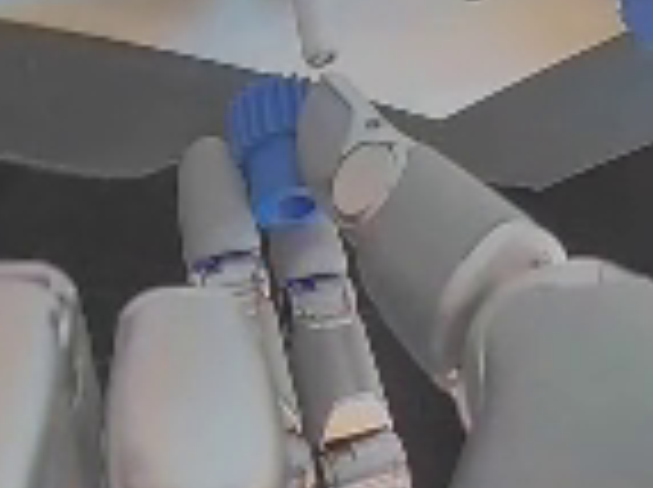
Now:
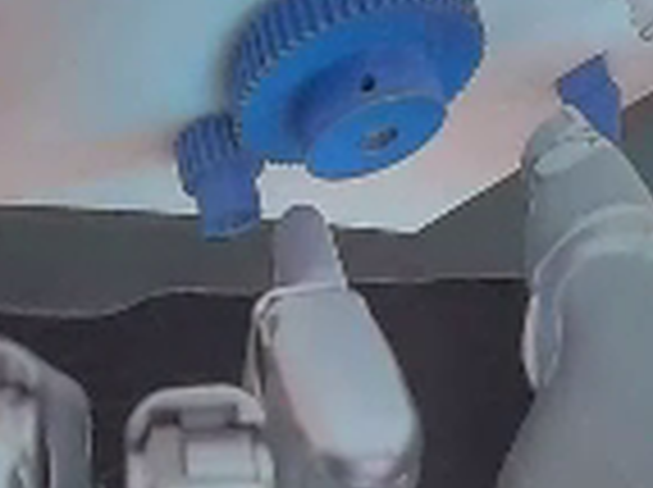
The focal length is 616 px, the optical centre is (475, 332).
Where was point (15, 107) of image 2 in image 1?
out of view
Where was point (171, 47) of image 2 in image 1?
out of view
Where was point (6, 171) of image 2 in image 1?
out of view
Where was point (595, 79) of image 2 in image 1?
out of view
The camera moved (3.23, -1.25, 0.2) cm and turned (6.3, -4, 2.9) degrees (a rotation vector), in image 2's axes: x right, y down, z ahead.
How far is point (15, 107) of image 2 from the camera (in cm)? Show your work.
Same point in image 1: out of view, so can't triangulate
Estimated depth ≈ 10.7 cm
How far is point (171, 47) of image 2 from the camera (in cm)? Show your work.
Same point in image 1: out of view, so can't triangulate
Estimated depth ≈ 11.7 cm
